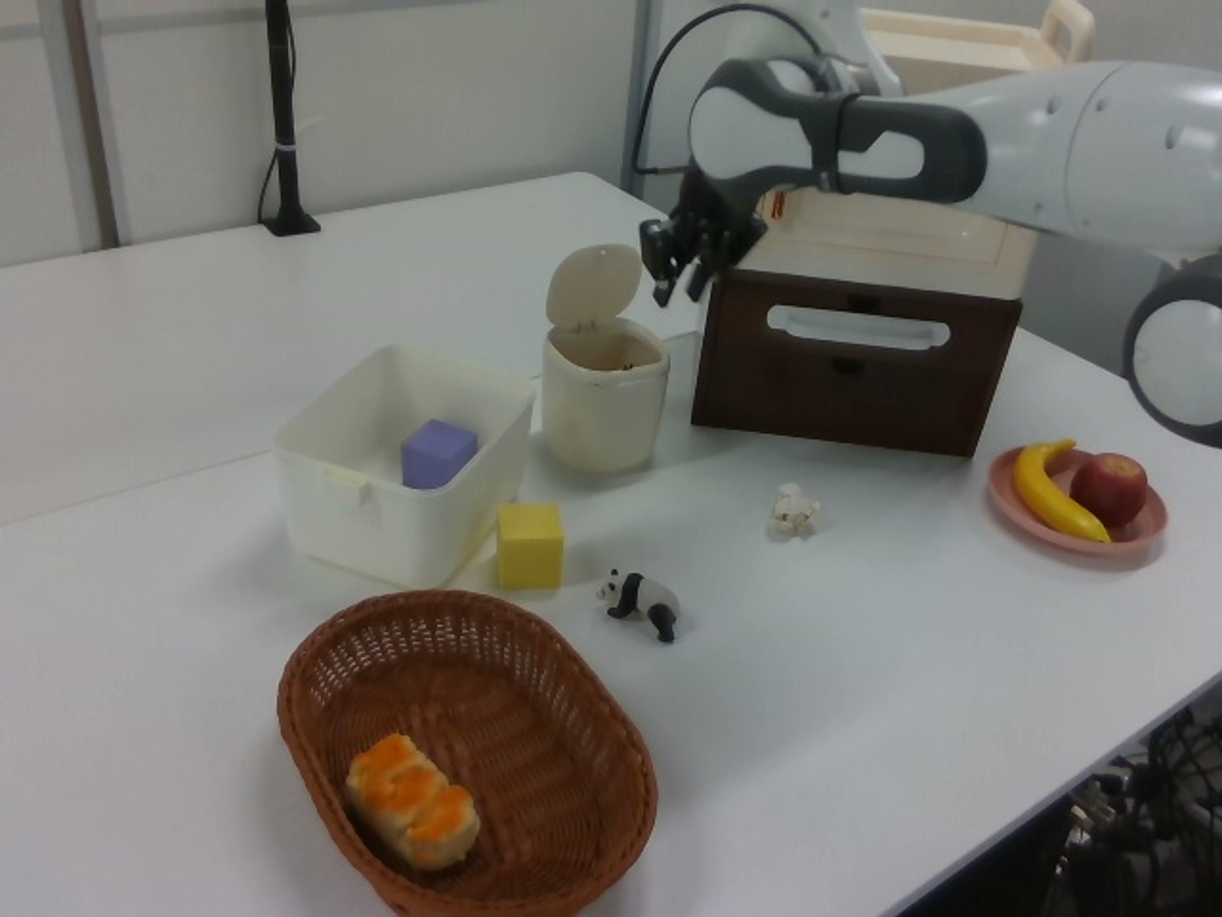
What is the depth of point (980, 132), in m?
0.725
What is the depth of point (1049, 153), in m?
0.706
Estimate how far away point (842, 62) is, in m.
0.891
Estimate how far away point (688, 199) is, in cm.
106.0
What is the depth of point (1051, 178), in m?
0.710
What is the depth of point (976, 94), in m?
0.735
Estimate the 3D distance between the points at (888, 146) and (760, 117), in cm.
11.0
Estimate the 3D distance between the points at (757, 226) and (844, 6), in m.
0.265
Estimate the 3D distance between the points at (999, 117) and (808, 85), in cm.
17.7
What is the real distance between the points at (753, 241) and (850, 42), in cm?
27.1
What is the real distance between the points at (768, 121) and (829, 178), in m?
0.064
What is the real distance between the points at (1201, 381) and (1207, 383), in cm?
0.3
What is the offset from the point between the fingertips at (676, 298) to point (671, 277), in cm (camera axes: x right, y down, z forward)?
-0.8, -1.3, -5.1
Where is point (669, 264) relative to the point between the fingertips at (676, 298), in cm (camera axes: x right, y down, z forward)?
-1.0, -2.6, -5.0
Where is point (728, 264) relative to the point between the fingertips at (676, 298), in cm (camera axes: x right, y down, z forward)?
5.0, -3.1, -2.3
